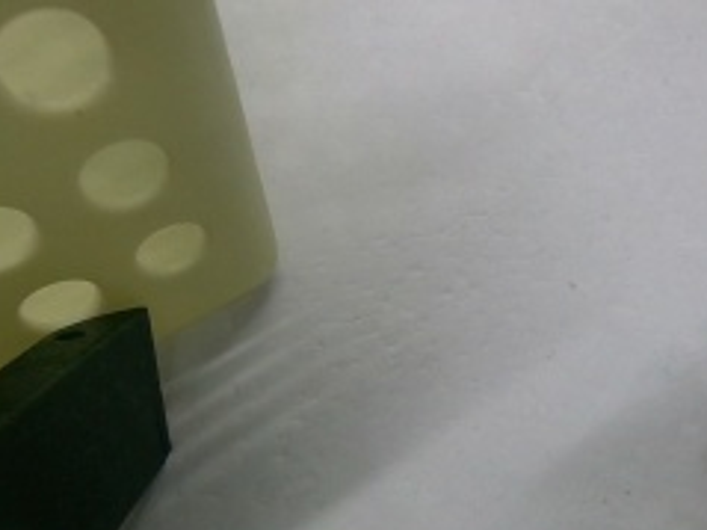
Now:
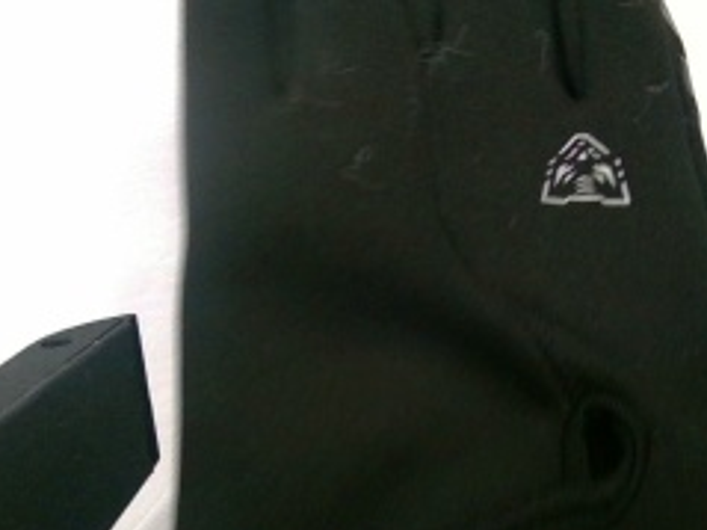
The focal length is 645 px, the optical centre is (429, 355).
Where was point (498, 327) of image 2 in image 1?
out of view
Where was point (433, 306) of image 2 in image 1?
out of view
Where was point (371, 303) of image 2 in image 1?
out of view
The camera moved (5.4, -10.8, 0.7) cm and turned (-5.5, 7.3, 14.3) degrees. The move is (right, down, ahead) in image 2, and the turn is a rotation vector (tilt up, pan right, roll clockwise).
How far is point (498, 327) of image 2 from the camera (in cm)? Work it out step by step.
In image 1: out of view, so can't triangulate
Depth by eye ~ 8.9 cm
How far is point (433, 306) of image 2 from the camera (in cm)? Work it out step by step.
In image 1: out of view, so can't triangulate
Depth by eye ~ 9.0 cm
